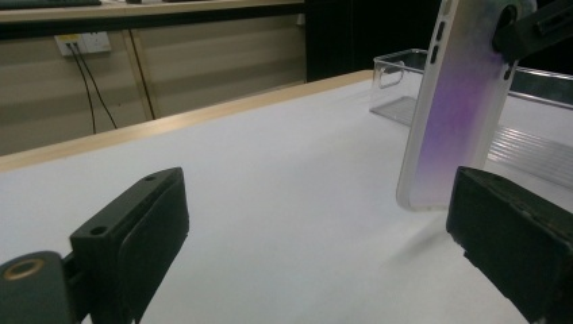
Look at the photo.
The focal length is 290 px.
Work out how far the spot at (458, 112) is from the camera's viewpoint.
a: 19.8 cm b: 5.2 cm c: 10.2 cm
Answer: a
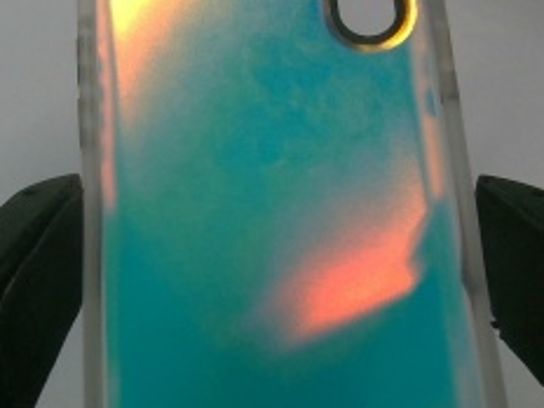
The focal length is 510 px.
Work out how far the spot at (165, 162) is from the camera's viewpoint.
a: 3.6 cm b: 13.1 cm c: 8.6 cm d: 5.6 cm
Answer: c
